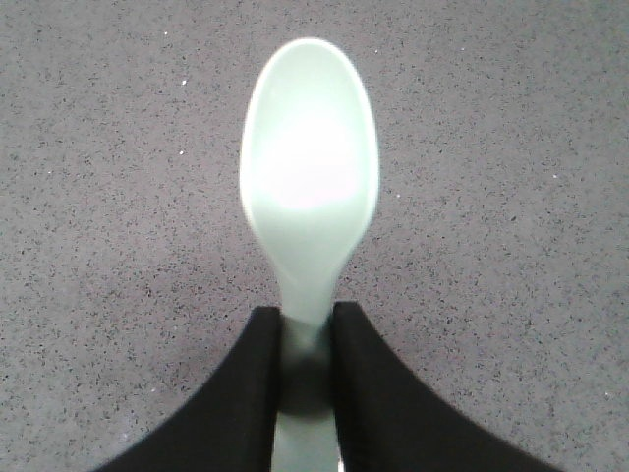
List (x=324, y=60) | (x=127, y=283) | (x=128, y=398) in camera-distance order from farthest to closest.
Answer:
(x=127, y=283)
(x=128, y=398)
(x=324, y=60)

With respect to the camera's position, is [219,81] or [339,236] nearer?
[339,236]

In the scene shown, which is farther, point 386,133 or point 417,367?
point 386,133

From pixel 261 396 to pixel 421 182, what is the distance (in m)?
0.392

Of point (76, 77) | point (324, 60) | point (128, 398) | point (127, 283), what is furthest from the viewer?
point (76, 77)

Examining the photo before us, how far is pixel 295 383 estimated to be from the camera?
0.359 ft

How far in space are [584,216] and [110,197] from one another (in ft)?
1.387

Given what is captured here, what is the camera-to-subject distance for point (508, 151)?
1.534ft

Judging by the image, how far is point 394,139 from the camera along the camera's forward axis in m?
0.465

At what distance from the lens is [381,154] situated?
457 millimetres

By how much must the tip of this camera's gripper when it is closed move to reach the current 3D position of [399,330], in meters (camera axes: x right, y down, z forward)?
(0.078, 0.064, 0.277)

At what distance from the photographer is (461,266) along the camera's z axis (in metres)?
0.421

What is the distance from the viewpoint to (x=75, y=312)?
0.385 meters

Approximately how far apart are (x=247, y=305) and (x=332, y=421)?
11.50 inches

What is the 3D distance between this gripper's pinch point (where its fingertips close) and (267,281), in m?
0.287

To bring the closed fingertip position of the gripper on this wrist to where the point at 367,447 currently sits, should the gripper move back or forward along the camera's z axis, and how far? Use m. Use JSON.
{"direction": "back", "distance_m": 0.045}

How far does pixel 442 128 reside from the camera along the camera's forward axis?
47.3 cm

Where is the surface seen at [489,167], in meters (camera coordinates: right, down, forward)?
(0.175, -0.044, 0.460)

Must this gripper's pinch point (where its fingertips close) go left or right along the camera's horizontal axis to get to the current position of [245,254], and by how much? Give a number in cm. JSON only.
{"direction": "left", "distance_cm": 5.0}

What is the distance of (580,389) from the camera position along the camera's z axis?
0.389 m

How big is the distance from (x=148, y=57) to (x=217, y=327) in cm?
27.4

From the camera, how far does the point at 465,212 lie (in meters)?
0.441

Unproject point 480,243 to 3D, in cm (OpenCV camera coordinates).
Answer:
(15.5, 2.5, 43.0)

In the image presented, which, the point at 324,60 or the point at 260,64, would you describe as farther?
the point at 260,64

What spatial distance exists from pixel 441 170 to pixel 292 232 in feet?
1.213

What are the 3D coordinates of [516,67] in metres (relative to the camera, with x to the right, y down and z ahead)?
(0.219, -0.152, 0.506)

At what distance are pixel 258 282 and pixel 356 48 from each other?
264 mm
